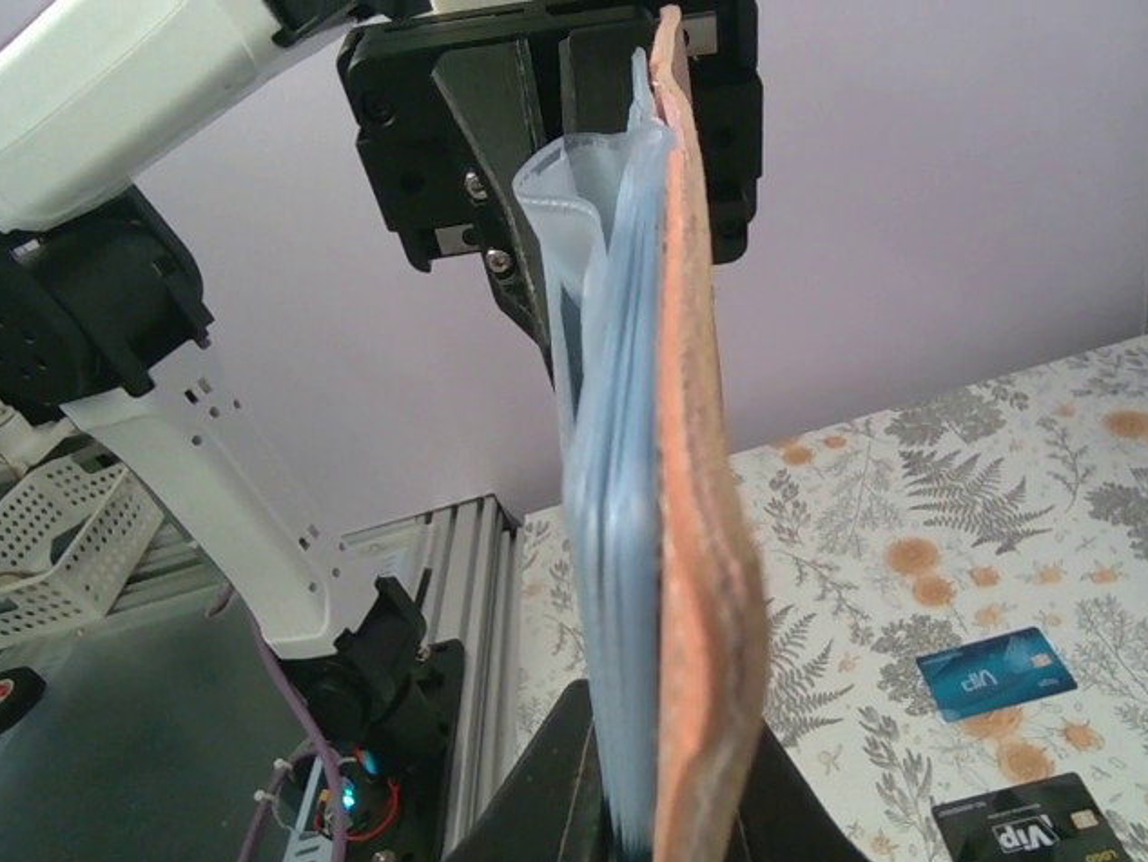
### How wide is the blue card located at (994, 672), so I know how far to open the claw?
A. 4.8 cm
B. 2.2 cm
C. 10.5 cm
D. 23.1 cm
A.

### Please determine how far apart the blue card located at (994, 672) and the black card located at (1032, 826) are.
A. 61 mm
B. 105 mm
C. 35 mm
B.

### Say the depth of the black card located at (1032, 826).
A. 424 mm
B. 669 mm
A.

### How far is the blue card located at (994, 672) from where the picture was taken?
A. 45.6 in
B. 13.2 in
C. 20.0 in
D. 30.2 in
C.

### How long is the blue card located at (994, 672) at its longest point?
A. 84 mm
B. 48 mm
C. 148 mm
A.

